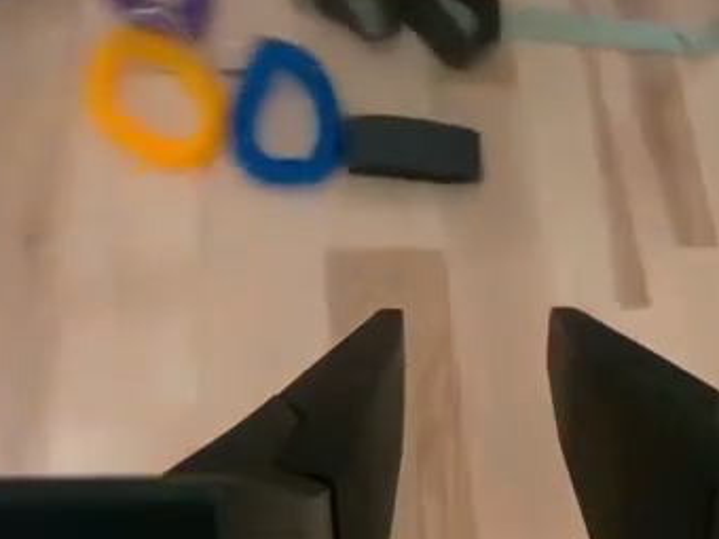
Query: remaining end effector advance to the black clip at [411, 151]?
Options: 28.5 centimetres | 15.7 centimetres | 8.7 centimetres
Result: 15.7 centimetres
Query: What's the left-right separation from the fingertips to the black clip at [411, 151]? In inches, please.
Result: left 0.6 inches
